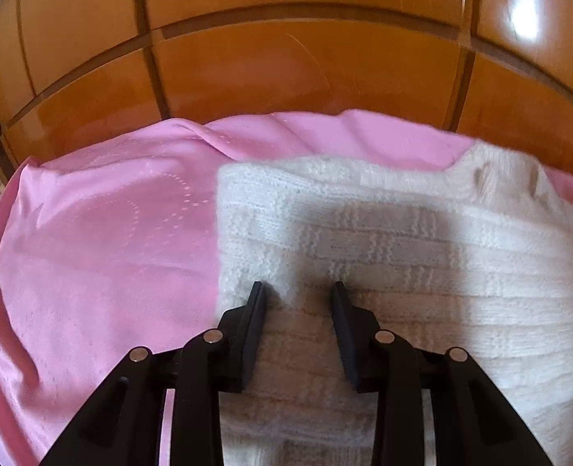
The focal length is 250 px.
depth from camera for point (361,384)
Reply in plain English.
Point (361,384) sits about 0.066m away.
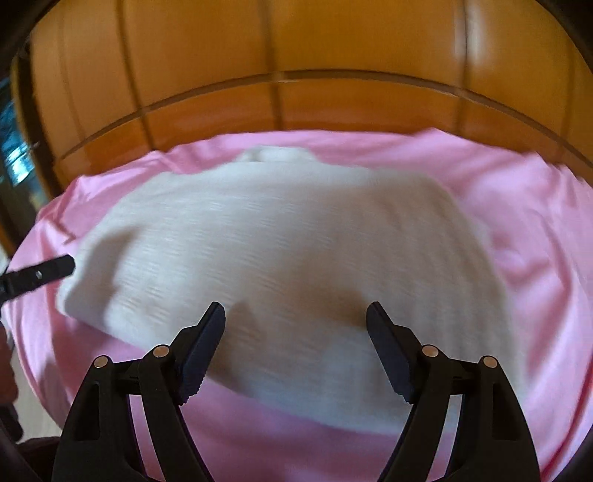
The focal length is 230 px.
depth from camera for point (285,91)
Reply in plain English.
Point (285,91) sits about 0.374m away.
